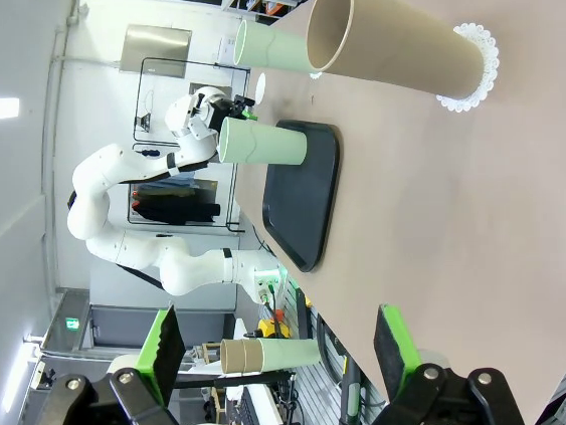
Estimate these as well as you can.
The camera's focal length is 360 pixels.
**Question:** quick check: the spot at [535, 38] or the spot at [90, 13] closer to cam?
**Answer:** The spot at [535, 38].

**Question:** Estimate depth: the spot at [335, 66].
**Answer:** About 269 mm.

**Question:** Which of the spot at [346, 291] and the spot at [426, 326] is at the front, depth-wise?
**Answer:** The spot at [426, 326].

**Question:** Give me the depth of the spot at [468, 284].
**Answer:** About 315 mm.

